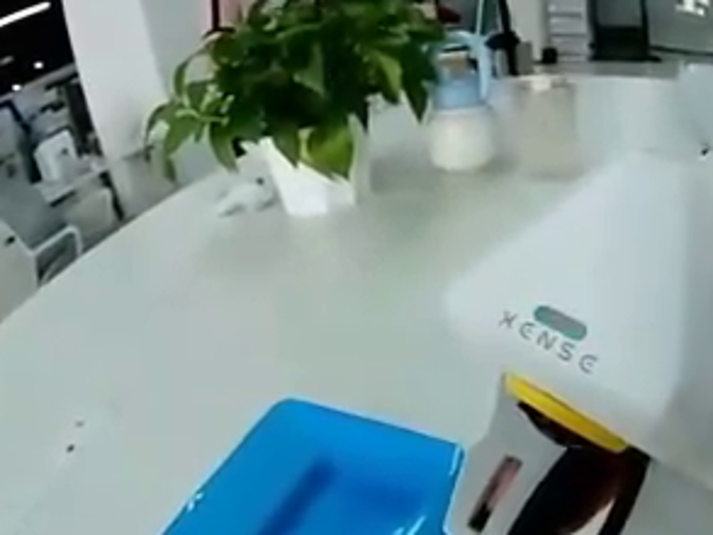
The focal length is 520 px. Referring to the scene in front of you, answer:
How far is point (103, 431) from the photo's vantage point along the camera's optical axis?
0.42 m

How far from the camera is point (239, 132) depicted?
0.61 m

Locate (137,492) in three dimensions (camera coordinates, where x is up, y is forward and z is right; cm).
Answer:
(-15.9, 33.9, -17.4)

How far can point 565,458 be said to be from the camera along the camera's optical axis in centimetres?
13.0

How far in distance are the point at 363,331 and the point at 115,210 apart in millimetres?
2844

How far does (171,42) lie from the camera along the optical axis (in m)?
2.70

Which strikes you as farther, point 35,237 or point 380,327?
point 35,237

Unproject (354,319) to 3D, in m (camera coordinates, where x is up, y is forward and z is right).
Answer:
(-0.047, 0.462, -0.002)

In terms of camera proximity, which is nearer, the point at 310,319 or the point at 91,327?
the point at 310,319

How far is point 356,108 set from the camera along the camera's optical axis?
0.61 meters

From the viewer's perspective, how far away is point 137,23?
2559 mm

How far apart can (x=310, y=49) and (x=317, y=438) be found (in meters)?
0.44

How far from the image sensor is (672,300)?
6.6cm

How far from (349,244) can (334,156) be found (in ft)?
0.36

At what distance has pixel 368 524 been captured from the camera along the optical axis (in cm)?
26.3

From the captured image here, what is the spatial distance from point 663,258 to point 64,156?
361.2cm

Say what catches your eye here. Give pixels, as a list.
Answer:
- white pot (315, 183)

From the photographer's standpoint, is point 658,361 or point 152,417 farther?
point 152,417
